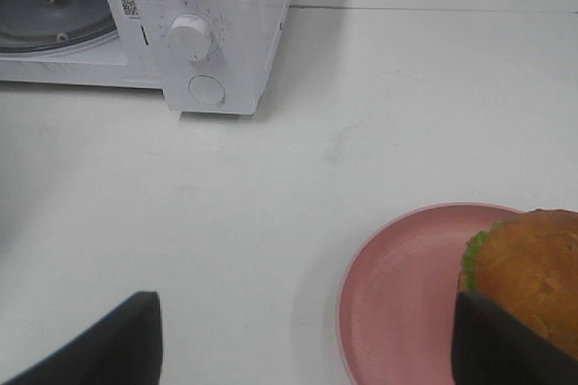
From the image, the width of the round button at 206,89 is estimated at 0.04 m.
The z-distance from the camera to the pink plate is 0.38 m.
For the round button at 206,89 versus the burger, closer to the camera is the burger.
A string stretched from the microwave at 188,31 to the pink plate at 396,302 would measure 0.28 m.
